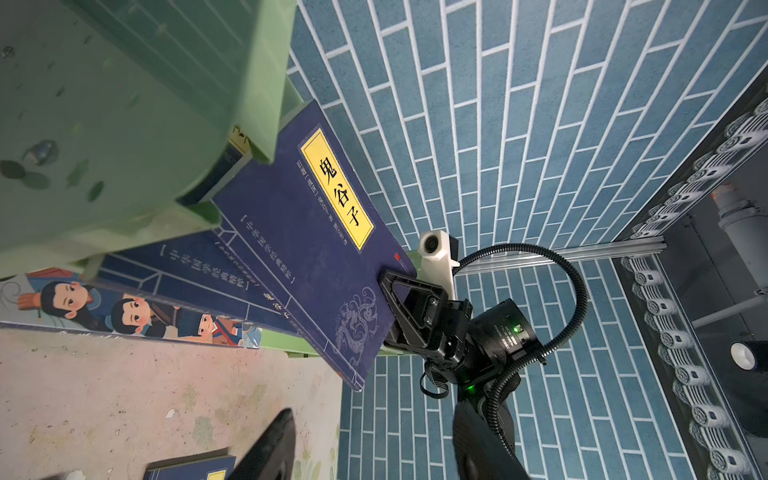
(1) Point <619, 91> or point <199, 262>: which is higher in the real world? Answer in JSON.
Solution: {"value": "point <619, 91>"}
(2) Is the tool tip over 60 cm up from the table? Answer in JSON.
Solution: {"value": false}
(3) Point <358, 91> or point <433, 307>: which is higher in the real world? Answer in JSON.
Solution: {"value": "point <433, 307>"}
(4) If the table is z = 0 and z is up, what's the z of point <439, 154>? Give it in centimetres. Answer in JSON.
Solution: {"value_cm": 38.5}
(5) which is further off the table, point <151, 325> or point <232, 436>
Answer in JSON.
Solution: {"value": "point <151, 325>"}
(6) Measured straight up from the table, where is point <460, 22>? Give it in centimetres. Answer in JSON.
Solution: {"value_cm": 43.5}
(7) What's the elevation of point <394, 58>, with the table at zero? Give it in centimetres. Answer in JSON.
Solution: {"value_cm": 34.6}
